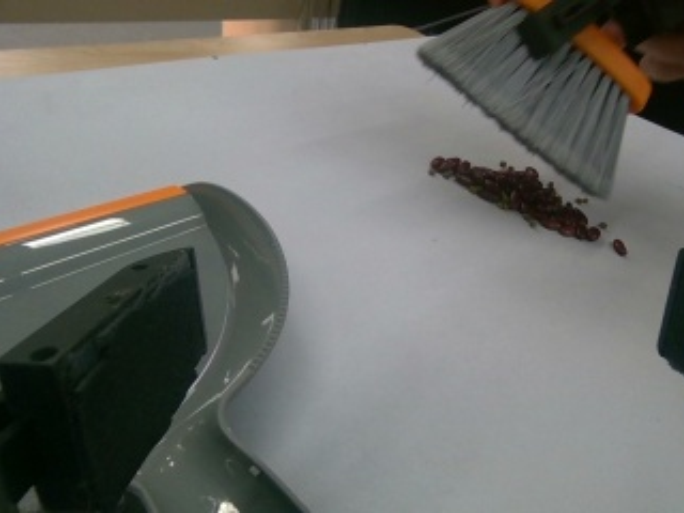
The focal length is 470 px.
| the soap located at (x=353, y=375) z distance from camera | Not in view |
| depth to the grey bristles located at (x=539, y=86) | 10.1 inches |
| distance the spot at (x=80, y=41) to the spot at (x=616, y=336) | 61.5 inches |
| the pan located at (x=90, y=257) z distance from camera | 8.5 inches |
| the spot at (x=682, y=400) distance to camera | 8.1 inches |
